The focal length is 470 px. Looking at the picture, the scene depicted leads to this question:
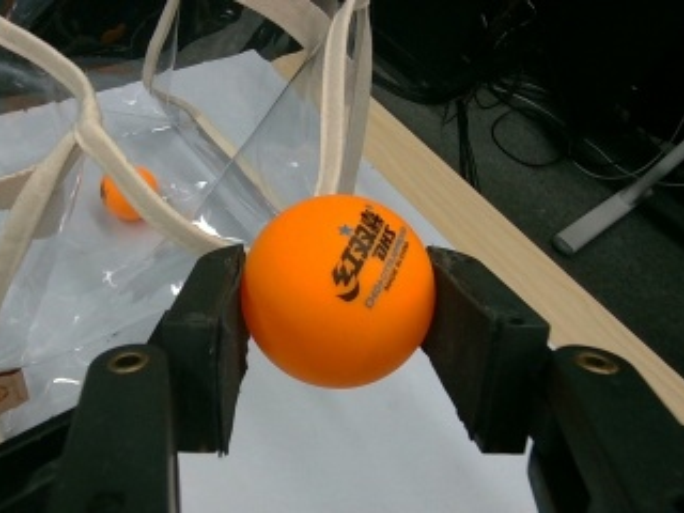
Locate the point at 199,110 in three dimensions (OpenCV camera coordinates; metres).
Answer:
(-0.132, -0.136, 0.420)

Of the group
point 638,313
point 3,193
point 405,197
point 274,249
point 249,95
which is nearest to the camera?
point 274,249

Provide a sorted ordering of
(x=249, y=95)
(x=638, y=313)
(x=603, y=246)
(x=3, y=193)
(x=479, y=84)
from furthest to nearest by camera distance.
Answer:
(x=479, y=84) > (x=603, y=246) > (x=638, y=313) > (x=249, y=95) > (x=3, y=193)

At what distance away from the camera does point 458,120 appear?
158.5 cm

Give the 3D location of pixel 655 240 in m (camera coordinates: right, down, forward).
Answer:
(0.930, -0.048, 1.478)

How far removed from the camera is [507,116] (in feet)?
5.47

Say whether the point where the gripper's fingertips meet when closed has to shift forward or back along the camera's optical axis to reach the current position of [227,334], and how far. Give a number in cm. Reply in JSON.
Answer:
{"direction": "back", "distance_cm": 3.9}

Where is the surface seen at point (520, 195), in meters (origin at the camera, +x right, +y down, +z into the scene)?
(0.532, -0.183, 1.453)

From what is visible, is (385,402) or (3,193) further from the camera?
(385,402)

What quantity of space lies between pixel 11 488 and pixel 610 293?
4.830ft

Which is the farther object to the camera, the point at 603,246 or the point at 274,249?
the point at 603,246

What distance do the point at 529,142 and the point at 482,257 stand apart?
4.348ft

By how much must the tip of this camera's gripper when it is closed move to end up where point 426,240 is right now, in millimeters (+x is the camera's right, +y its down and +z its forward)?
(74, -20, 297)

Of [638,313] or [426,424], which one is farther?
[638,313]

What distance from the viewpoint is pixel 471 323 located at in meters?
0.08

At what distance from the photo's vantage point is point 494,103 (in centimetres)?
169.0

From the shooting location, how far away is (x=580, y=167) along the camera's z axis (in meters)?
1.59

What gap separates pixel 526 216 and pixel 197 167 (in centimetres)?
120.7

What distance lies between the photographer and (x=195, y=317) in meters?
0.07

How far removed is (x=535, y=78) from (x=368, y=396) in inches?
72.79

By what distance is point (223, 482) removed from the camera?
264mm

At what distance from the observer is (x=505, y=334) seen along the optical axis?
0.234 feet

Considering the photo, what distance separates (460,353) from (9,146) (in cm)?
41.1

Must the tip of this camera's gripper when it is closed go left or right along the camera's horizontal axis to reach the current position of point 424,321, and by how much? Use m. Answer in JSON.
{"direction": "right", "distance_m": 0.018}

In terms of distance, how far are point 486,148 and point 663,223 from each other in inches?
22.98

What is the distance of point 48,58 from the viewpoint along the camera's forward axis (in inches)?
6.61

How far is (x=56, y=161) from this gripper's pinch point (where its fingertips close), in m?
0.11
